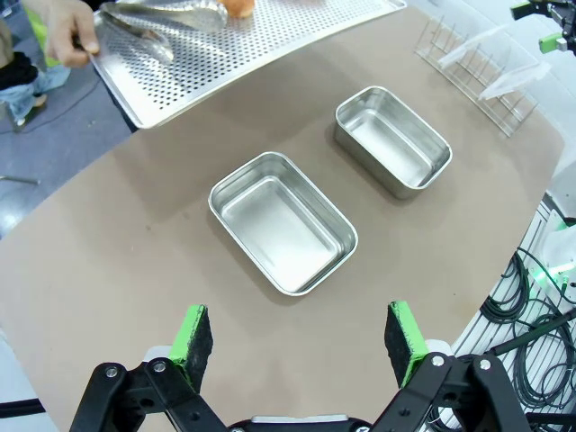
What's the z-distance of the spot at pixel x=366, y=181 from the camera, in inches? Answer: The camera is 20 in from the spot at pixel x=366, y=181.
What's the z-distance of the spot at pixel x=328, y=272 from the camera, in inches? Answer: The camera is 16 in from the spot at pixel x=328, y=272.
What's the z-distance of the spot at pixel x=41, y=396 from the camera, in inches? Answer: The camera is 13 in from the spot at pixel x=41, y=396.
